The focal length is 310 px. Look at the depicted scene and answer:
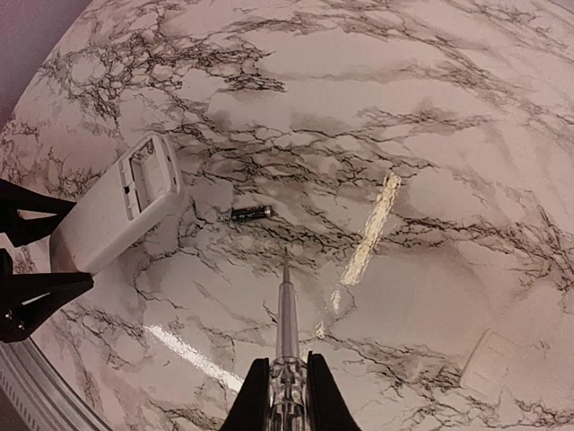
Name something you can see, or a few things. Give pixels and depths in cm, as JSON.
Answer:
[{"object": "screwdriver", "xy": [285, 305], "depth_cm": 11.2}]

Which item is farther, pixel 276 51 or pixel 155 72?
pixel 155 72

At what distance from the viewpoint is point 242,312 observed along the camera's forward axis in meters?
0.234

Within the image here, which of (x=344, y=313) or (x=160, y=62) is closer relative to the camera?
(x=344, y=313)

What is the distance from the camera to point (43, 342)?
271 millimetres

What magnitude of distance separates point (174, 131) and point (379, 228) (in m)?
0.219

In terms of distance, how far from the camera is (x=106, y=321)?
25.9cm

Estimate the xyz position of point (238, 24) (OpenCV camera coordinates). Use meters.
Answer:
(-0.051, -0.227, 0.324)

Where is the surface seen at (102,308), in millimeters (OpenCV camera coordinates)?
(-176, 95, 263)

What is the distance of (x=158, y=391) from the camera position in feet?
0.753

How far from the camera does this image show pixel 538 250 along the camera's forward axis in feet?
0.624

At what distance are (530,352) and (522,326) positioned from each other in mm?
24

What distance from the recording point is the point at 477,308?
0.634 feet

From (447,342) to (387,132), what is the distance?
0.577 ft

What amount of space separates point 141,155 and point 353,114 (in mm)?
179

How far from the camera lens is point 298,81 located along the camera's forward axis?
0.280 metres

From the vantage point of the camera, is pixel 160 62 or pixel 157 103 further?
pixel 160 62

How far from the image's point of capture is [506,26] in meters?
0.247
